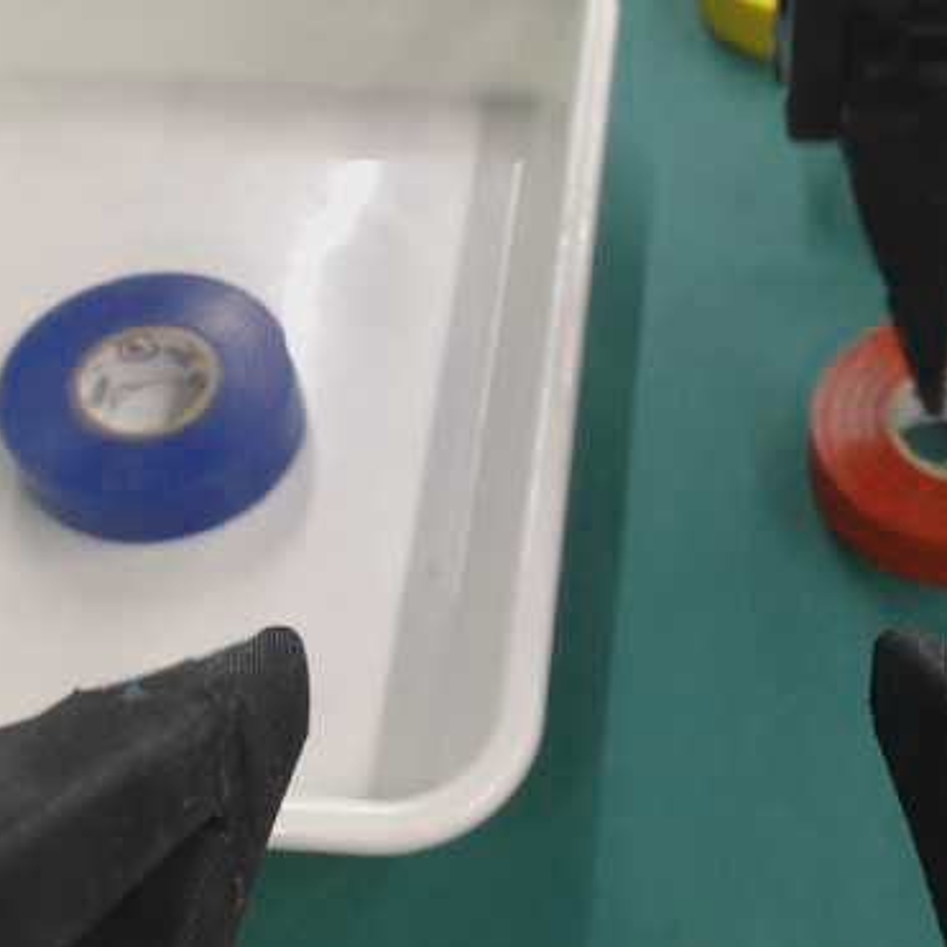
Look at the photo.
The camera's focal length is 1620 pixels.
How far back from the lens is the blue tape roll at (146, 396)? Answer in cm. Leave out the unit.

42.3

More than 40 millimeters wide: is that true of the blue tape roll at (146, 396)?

Yes

